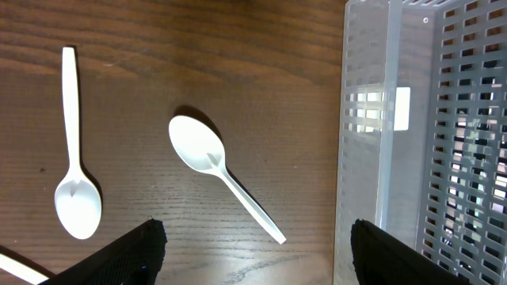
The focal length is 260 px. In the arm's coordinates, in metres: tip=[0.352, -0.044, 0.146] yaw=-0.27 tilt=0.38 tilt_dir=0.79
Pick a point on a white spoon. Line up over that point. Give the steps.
White spoon: at (198, 145)
Going straight down, the gripper lands at: (223, 159)
Error right in the image ≈ -0.023 m
Error up in the image ≈ 0.013 m
Image right, in the arm's axes = (cos(yaw), sin(yaw)) = (cos(-0.27), sin(-0.27)) = (0.964, -0.267)
Image up, in the arm's axes = (-sin(yaw), cos(yaw)) = (0.267, 0.964)
Move = error right × image right + error up × image up = -0.023 × (0.964, -0.267) + 0.013 × (0.267, 0.964) = (-0.019, 0.019) m
Goal = tip + move = (0.352, -0.044) + (-0.019, 0.019) = (0.333, -0.025) m
Distance to move = √((-0.019)² + 0.019²) = 0.027 m
Lined up before the move (within 0.02 m)? 0.027 ≥ 0.02, so no
